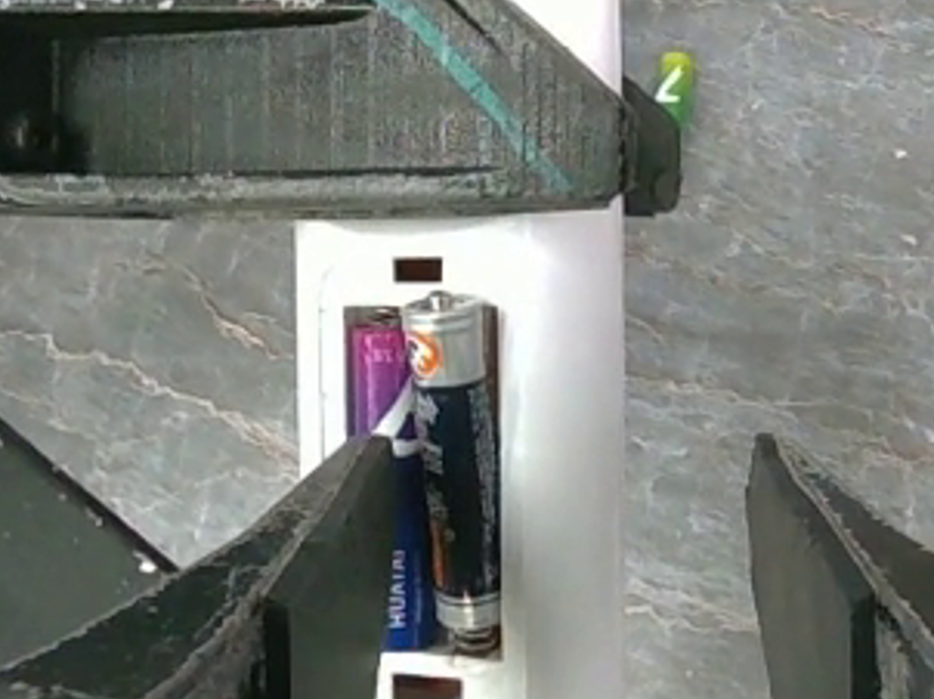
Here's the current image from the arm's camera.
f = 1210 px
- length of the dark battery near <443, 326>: 1.8 in
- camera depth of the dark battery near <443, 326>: 5.8 in
